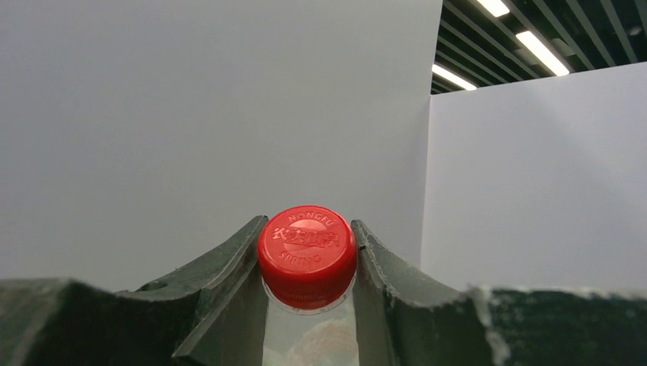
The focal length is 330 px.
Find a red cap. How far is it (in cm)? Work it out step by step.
Location: (306, 242)
Edge pixels: (307, 206), (307, 309)
Apparent size = 309 - 206 = 103 px
Physical size ≈ 3.5 cm
Distance = focal length · physical size / apparent size = 330 · 3.5 / 103 = 11.2 cm
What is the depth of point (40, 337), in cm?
3.1
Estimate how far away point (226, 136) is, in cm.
50.2
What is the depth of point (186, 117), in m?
0.463
